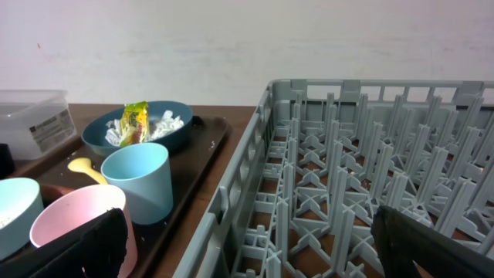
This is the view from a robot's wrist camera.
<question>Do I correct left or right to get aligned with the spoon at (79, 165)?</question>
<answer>Left.</answer>
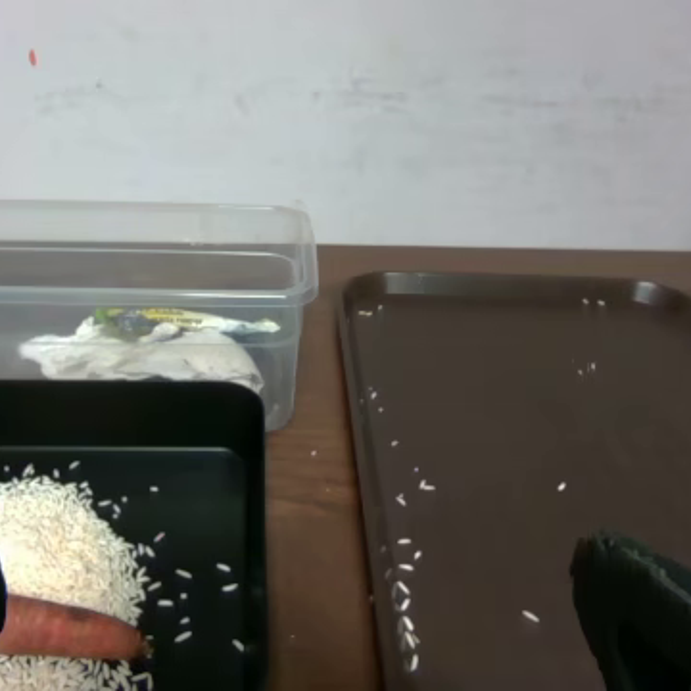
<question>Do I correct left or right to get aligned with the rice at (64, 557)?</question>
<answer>Left.</answer>
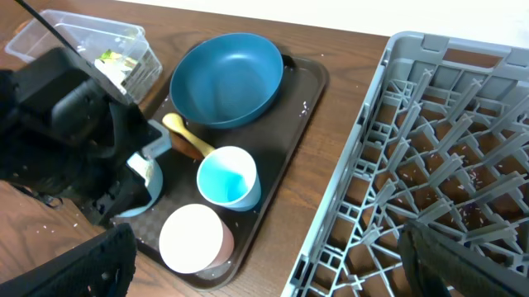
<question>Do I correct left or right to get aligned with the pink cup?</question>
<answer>Left.</answer>
